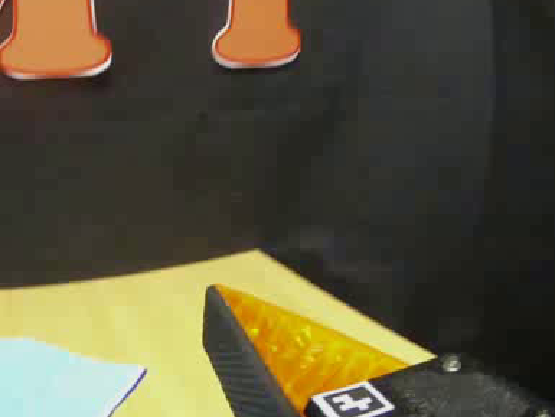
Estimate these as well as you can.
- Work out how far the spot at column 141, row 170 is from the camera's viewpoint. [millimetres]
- 671 mm
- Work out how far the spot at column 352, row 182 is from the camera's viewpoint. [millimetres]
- 878 mm
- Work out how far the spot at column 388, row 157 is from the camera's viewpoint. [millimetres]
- 825 mm
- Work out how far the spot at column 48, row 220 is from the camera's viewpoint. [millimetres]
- 634 mm
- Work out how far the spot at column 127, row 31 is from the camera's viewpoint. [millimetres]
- 548 mm
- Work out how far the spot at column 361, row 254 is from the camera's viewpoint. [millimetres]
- 912 mm
